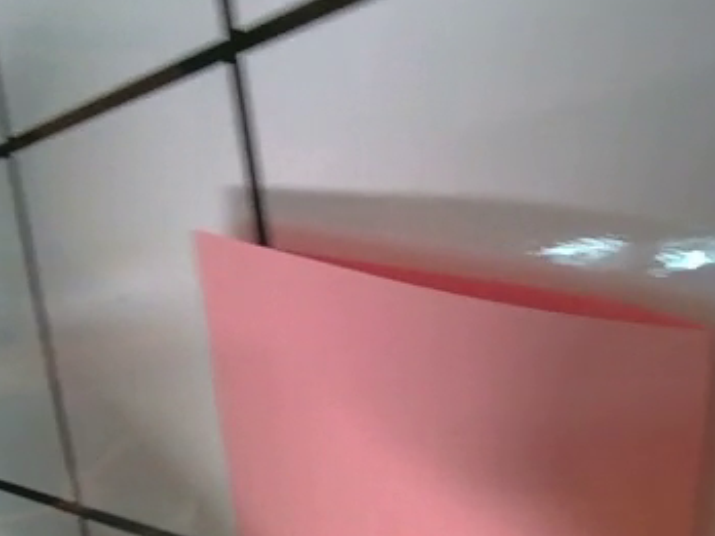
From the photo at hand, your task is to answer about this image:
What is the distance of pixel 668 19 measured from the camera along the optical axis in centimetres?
9.2

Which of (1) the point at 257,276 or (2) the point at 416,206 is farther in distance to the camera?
(1) the point at 257,276

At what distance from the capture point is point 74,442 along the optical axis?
215 mm

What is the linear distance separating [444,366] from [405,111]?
1.48 inches

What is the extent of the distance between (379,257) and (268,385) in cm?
4.0

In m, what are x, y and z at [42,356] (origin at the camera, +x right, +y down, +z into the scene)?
(-0.087, 0.024, 0.222)

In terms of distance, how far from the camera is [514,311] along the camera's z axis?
0.111 m

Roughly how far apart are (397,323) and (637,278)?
4.0 centimetres

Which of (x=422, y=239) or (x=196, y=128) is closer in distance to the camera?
(x=422, y=239)

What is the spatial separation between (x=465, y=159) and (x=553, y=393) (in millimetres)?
34

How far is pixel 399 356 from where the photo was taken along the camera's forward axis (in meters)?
0.127

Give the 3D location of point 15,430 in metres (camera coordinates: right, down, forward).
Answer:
(-0.105, 0.050, 0.245)

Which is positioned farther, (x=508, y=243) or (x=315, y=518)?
(x=315, y=518)

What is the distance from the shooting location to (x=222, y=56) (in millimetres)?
148

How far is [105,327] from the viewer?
0.193 meters

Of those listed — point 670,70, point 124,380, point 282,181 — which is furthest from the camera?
point 124,380

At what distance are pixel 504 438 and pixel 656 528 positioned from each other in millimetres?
24

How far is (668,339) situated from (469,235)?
0.103 ft

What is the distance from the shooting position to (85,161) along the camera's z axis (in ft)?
0.618

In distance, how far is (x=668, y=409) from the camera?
0.097 metres

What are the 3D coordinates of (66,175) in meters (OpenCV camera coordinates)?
(-0.069, -0.022, 0.196)

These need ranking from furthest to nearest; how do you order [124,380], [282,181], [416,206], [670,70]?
1. [124,380]
2. [282,181]
3. [416,206]
4. [670,70]

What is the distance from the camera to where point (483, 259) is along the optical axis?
0.372 ft
